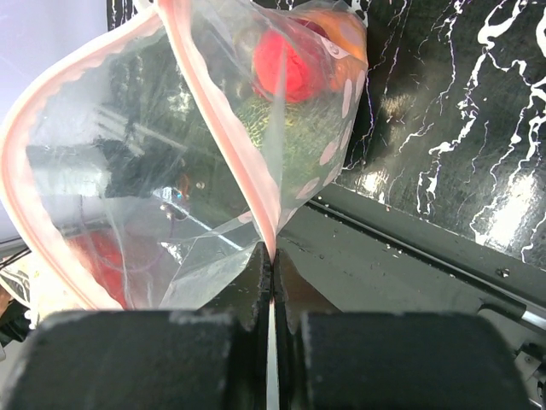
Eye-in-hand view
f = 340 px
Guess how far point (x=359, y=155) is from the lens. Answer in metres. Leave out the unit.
0.383
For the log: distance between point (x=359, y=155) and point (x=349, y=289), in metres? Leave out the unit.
0.172
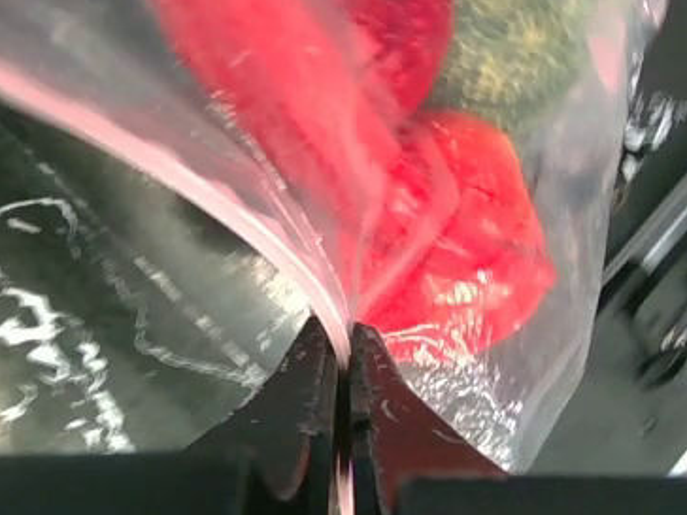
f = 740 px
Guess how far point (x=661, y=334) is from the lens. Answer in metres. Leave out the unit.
0.424
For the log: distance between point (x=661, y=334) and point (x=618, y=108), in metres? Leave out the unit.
0.134
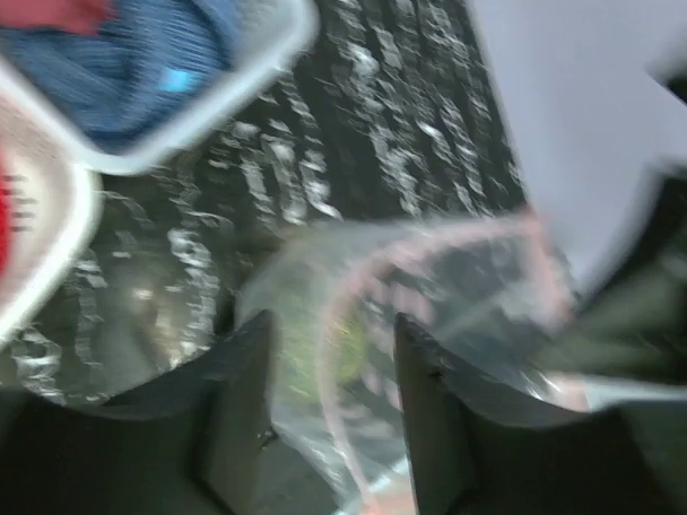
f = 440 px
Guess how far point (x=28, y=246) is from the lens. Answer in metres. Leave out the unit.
0.367
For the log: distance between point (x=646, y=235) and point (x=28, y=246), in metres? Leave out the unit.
0.439
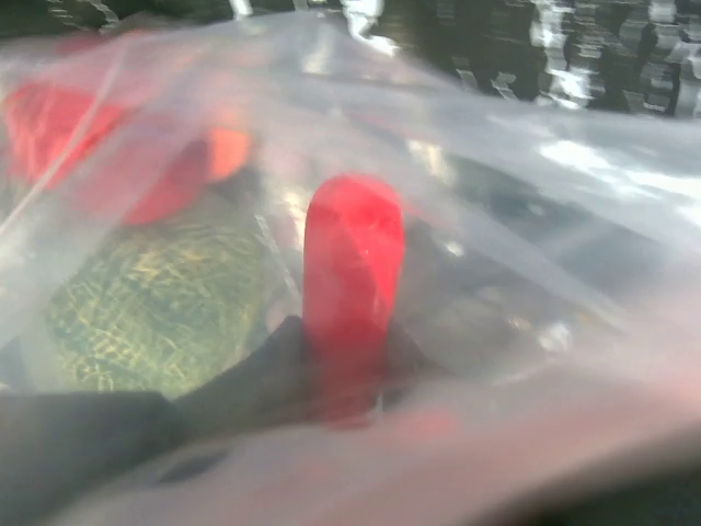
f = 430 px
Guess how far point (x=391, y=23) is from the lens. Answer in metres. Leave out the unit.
0.284
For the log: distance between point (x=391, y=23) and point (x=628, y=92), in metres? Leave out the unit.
0.231
